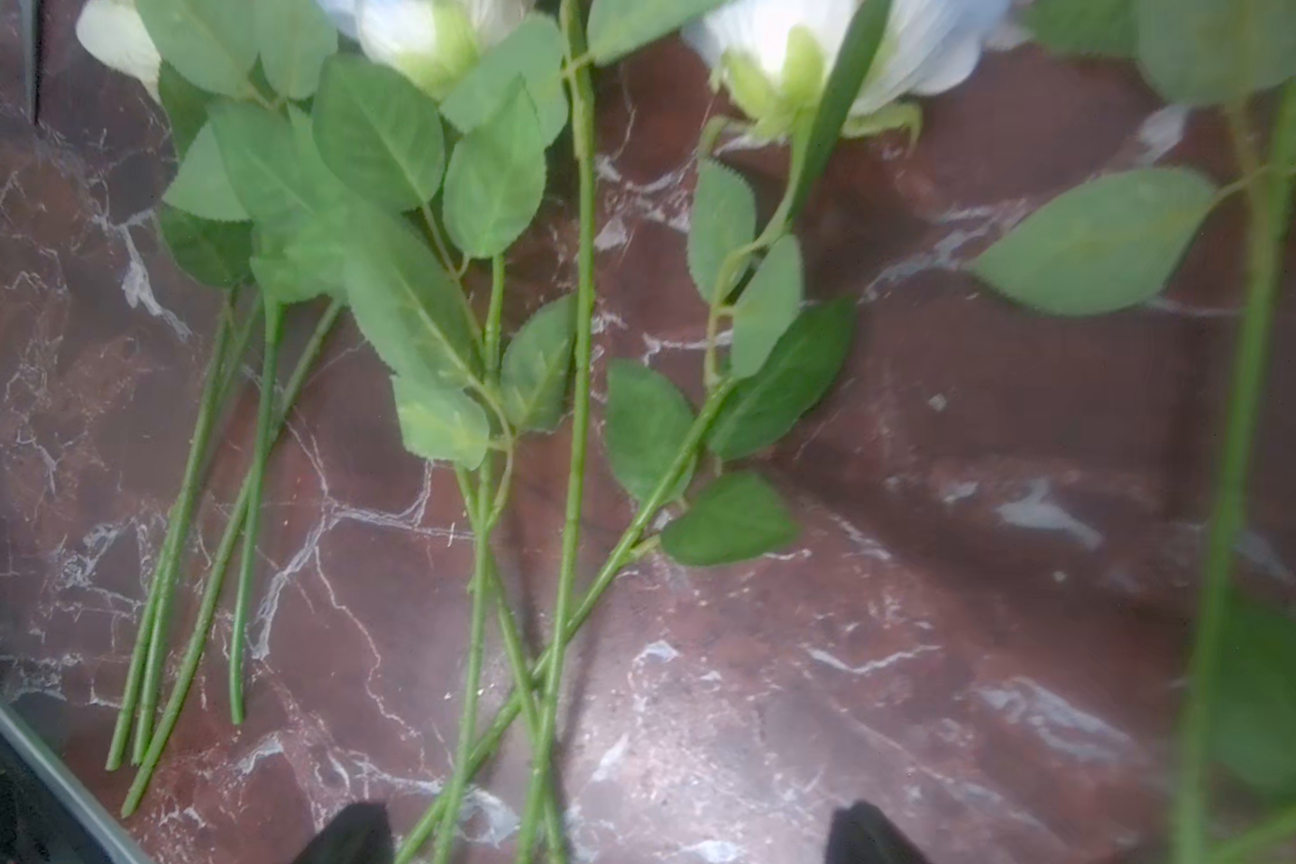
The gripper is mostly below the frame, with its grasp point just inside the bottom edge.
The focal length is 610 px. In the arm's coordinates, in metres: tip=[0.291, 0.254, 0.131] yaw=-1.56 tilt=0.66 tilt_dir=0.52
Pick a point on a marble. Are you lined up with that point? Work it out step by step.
Marble: at (934, 665)
Going straight down, the gripper lands at: (731, 685)
Gap right in the picture ≈ 0.062 m
Gap up in the picture ≈ 0.010 m
Picture right, in the arm's axes = (cos(yaw), sin(yaw)) = (cos(-1.56), sin(-1.56)) = (0.011, -1.000)
Picture up, in the arm's axes = (-sin(yaw), cos(yaw)) = (1.000, 0.011)
Move = gap right · picture right + gap up · picture up = 0.062 · (0.011, -1.000) + 0.010 · (1.000, 0.011) = (0.011, -0.062) m
Goal = tip + move = (0.291, 0.254) + (0.011, -0.062) = (0.302, 0.192) m
Length of the move = √(0.011² + (-0.062)²) = 0.063 m
Lined up (within 0.02 m)? 0.063 ≥ 0.02, so no
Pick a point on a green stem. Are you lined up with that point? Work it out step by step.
Green stem: at (1271, 191)
Going straight down, the gripper lands at: (731, 685)
Gap right in the picture ≈ 0.136 m
Gap up in the picture ≈ 0.124 m
Picture right, in the arm's axes = (cos(yaw), sin(yaw)) = (cos(-1.56), sin(-1.56)) = (0.011, -1.000)
Picture up, in the arm's axes = (-sin(yaw), cos(yaw)) = (1.000, 0.011)
Move = gap right · picture right + gap up · picture up = 0.136 · (0.011, -1.000) + 0.124 · (1.000, 0.011) = (0.125, -0.135) m
Goal = tip + move = (0.291, 0.254) + (0.125, -0.135) = (0.416, 0.119) m
Length of the move = √(0.125² + (-0.135)²) = 0.184 m
Lined up (within 0.02 m)? 0.184 ≥ 0.02, so no
